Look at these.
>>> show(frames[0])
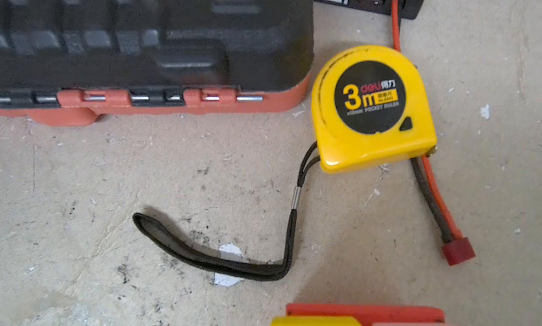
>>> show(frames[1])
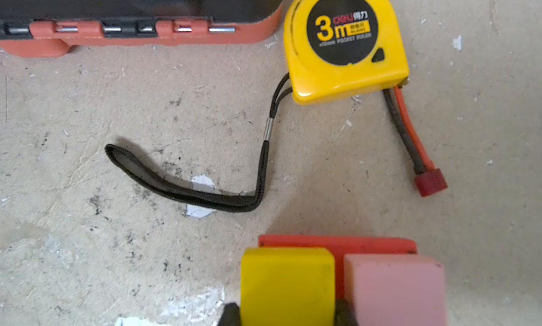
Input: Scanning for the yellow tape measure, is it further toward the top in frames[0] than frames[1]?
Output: no
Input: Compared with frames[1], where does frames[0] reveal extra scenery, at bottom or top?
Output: top
